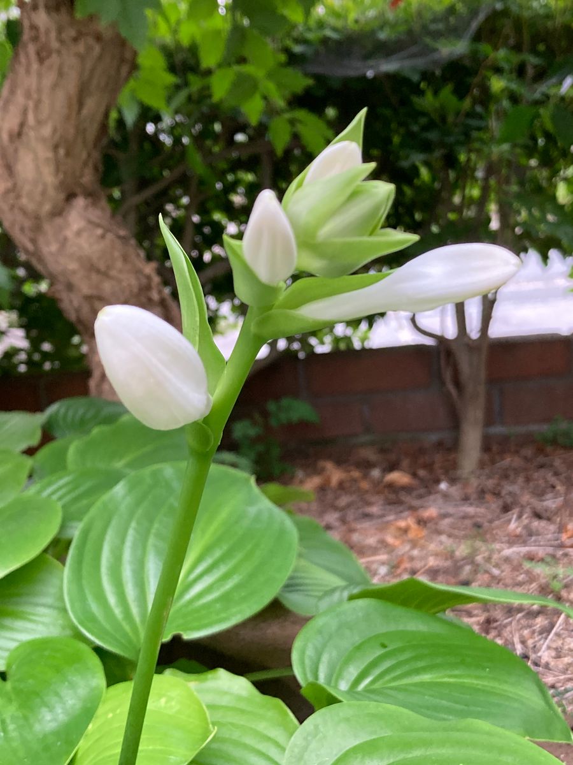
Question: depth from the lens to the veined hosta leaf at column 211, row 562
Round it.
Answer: 45 centimeters

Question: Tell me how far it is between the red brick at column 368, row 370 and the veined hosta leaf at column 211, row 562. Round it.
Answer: 69 centimeters

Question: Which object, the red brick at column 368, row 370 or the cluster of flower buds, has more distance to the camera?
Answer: the red brick

